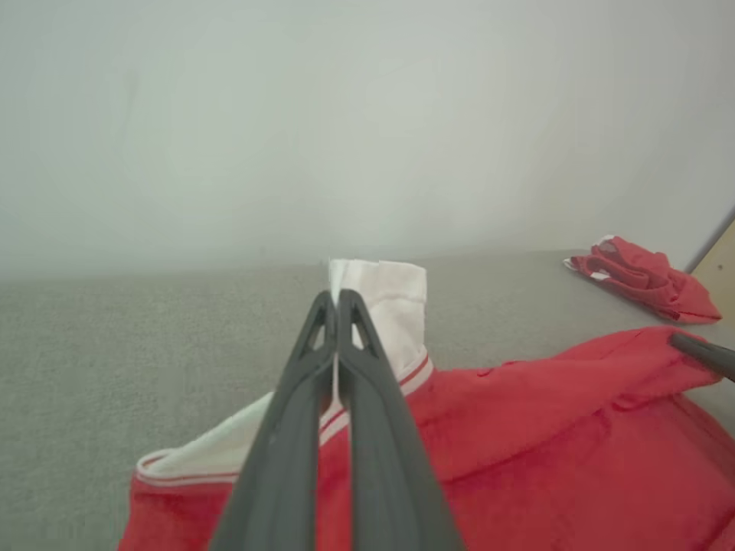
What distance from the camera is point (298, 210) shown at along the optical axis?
20.05 inches

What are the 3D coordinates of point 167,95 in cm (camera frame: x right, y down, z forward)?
(-20.7, -18.8, 37.2)

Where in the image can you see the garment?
(529, 428)

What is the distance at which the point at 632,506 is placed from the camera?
0.816 feet

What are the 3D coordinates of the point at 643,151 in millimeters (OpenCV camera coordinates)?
(545, -246, 779)

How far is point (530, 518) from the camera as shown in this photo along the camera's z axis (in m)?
0.228

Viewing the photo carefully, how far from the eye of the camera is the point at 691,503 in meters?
0.260

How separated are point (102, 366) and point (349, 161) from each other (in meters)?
0.382

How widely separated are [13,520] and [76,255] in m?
0.334

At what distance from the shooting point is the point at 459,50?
0.503m

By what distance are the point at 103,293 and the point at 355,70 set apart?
0.371 m

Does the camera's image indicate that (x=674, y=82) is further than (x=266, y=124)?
Yes

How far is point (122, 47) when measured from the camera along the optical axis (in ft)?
1.101

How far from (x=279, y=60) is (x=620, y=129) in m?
0.636

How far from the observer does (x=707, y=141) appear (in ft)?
2.840

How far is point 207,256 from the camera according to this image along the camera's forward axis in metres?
0.478

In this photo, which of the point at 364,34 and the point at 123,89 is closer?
the point at 123,89

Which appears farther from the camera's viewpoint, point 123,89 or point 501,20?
point 501,20
